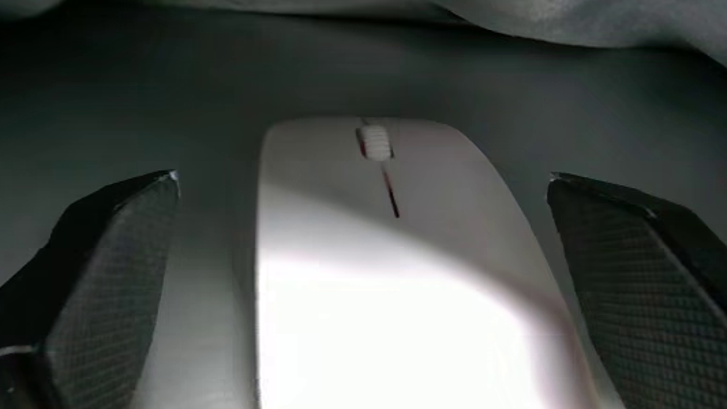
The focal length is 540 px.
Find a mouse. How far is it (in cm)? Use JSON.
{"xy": [416, 333], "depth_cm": 9.1}
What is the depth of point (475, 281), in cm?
9.9
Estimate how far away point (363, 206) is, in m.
0.11
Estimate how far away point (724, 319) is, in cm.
6.0
